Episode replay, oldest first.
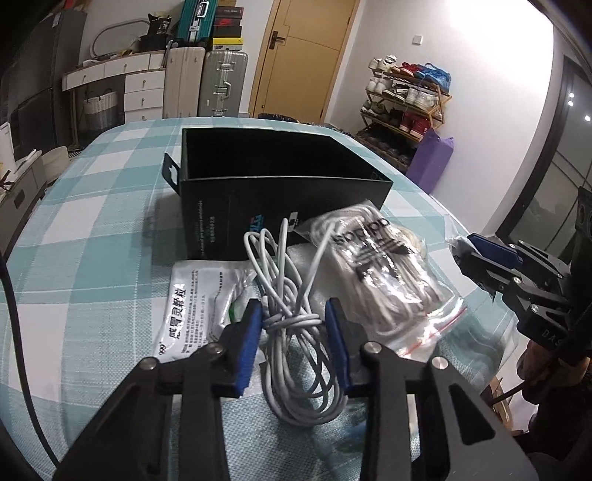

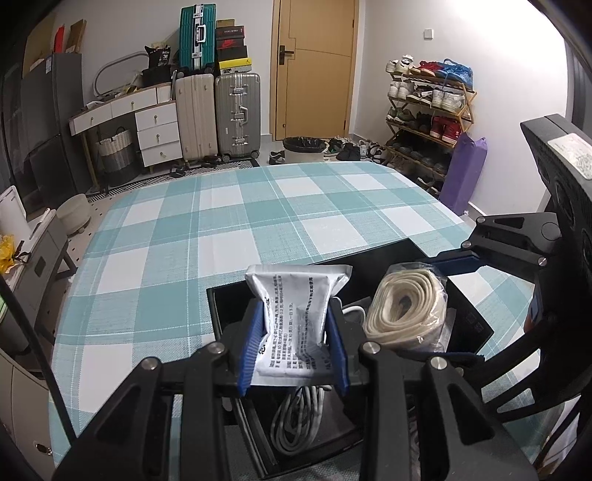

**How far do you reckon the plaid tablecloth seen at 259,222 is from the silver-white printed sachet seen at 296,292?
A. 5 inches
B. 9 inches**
B

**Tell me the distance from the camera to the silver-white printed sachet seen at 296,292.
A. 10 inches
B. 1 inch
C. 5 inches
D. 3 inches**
C

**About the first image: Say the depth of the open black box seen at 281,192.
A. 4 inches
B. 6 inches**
B

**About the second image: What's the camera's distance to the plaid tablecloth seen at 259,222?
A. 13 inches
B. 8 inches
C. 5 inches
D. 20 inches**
A

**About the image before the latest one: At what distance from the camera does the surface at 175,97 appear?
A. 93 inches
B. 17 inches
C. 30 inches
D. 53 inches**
D

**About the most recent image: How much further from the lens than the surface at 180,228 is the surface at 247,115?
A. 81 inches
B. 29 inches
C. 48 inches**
C

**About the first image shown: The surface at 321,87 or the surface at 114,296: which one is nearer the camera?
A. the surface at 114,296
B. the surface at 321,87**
A

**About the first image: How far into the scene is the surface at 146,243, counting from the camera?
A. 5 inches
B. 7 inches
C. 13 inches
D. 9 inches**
B

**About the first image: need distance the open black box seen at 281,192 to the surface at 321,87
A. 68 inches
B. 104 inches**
B

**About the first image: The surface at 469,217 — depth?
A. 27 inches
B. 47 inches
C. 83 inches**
B

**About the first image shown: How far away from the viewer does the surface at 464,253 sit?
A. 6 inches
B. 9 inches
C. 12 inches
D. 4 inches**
A

